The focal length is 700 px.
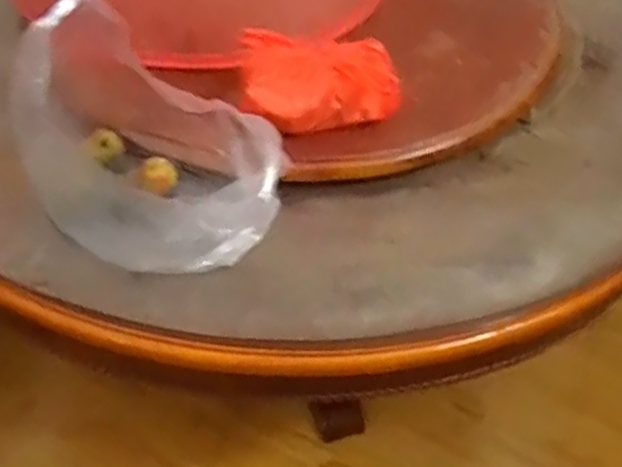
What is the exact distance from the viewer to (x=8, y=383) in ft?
4.743

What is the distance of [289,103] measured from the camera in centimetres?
79.9

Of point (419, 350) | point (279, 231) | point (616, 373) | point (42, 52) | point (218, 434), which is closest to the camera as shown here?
point (42, 52)

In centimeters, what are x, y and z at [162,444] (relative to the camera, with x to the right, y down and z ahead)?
(-30.1, 42.7, 140.5)

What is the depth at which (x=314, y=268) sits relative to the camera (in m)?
0.750

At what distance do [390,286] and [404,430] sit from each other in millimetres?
683

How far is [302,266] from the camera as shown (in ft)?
2.454

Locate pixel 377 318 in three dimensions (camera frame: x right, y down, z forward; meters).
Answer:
(0.069, 0.089, 0.723)

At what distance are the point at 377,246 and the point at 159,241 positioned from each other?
0.817 feet

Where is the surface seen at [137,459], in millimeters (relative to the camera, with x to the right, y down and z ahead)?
(-351, 455, 1401)

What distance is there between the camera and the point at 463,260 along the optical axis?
781mm

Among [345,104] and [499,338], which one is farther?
[345,104]

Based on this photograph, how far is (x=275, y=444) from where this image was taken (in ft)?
4.546

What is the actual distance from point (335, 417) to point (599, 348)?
2.256 feet

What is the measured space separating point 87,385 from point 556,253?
104.5 cm

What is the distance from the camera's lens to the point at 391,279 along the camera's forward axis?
2.488 feet

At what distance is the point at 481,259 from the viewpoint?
78.0 centimetres

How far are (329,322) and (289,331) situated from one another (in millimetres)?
42

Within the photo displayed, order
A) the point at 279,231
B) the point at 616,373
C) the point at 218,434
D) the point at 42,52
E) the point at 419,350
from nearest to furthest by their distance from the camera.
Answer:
the point at 42,52 → the point at 419,350 → the point at 279,231 → the point at 218,434 → the point at 616,373

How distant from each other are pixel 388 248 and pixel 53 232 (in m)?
0.363

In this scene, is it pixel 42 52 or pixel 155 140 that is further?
pixel 155 140

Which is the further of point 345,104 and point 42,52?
point 345,104

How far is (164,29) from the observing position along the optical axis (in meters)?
0.835
